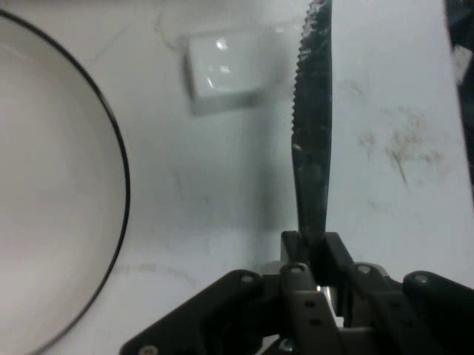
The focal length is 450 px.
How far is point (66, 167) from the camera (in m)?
0.23
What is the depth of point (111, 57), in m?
0.23
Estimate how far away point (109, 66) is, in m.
0.23
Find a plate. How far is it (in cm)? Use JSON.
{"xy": [64, 180], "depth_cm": 22.9}
